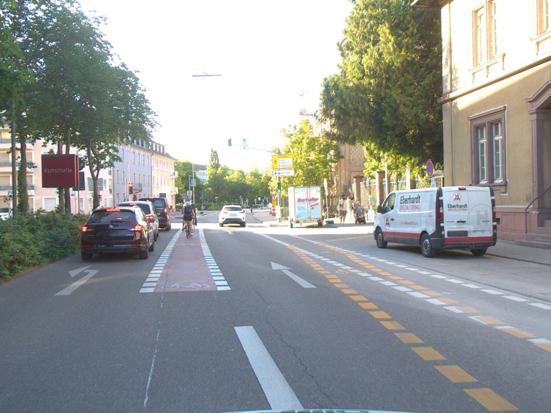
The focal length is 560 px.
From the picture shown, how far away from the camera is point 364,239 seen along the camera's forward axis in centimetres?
2373

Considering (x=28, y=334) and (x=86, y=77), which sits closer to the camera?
(x=28, y=334)

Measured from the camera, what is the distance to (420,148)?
27.8 meters

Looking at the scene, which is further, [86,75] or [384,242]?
[86,75]

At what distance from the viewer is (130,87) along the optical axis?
87.2ft

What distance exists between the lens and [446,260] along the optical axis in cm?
1478

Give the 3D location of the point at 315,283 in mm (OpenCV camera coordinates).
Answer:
(805, 1455, 11036)

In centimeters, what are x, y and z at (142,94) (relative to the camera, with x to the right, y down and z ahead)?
(-647, -519, 2732)

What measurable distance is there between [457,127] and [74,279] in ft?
57.6

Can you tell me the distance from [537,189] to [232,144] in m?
28.7

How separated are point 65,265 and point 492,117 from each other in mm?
15761

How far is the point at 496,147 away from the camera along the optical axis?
21.1 m

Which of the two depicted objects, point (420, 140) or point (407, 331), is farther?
point (420, 140)

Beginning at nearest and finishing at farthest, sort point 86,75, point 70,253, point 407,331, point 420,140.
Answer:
point 407,331 → point 70,253 → point 86,75 → point 420,140

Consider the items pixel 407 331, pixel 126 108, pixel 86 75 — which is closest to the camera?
pixel 407 331

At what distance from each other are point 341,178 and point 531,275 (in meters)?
35.3

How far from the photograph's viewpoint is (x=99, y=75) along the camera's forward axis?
73.0ft

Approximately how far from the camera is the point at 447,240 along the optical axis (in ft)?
49.8

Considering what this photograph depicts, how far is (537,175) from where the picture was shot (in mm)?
18094

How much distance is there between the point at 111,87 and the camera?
24.1 meters

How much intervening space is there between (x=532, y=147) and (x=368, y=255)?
6.81 m

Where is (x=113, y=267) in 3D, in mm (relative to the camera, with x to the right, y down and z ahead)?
(-4016, 1451, 13944)

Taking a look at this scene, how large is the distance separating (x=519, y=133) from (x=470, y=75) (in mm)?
4271
